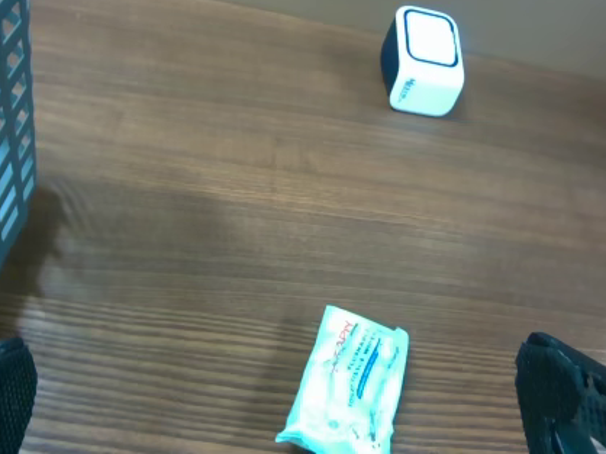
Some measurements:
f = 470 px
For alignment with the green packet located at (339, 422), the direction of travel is right.
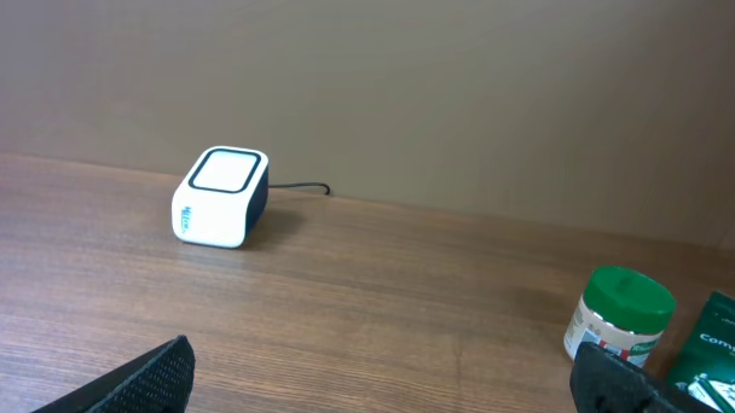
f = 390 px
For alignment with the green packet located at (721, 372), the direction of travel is right.
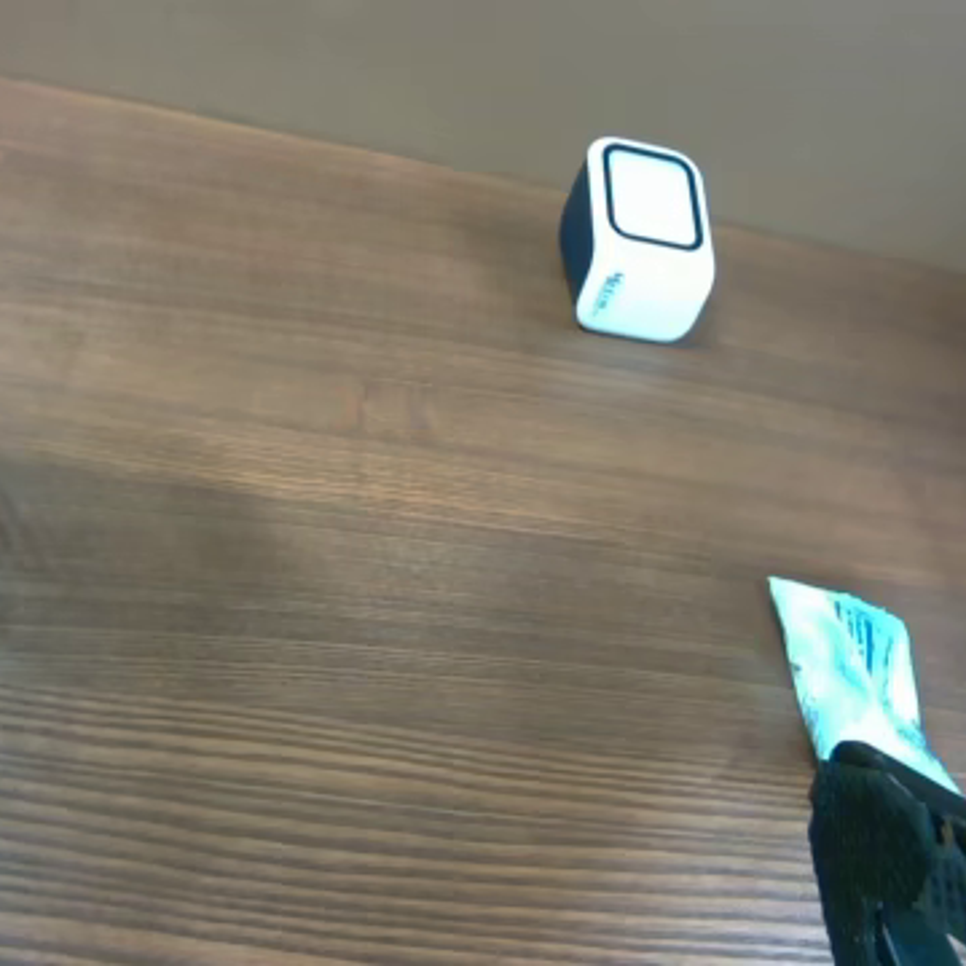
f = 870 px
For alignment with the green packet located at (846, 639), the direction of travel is right.
